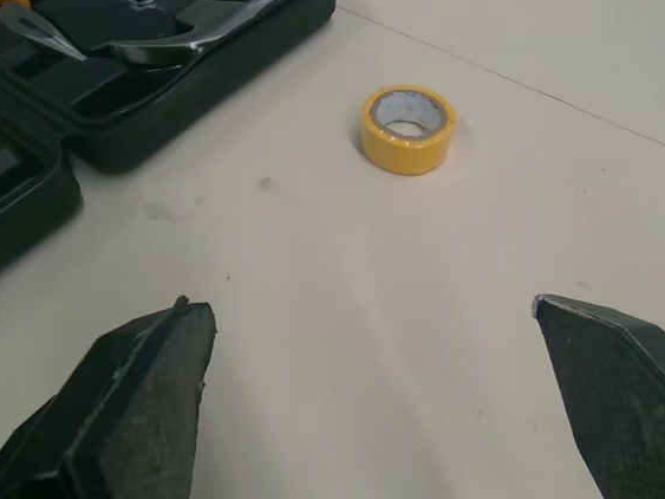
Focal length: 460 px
What's the distance to the point at (30, 305) from the camera position? Answer: 18.1 cm
From the camera's point of view, is the point at (165, 73) or the point at (256, 287) farther away? Answer: the point at (165, 73)
depth from camera for the point at (546, 306) Answer: 9.5 cm
